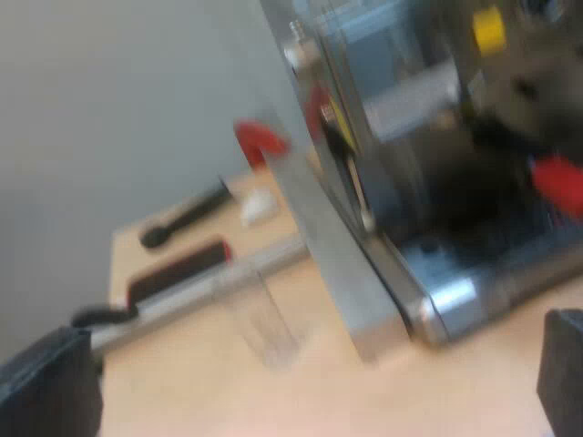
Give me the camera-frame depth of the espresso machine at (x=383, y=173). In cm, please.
54.9 cm
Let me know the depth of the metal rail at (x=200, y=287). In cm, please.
68.5 cm
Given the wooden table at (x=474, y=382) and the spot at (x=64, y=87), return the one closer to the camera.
the wooden table at (x=474, y=382)
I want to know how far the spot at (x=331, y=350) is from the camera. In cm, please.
56.5 cm
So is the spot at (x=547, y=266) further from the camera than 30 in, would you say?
no
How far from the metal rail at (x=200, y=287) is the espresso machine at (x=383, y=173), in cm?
27.7 cm
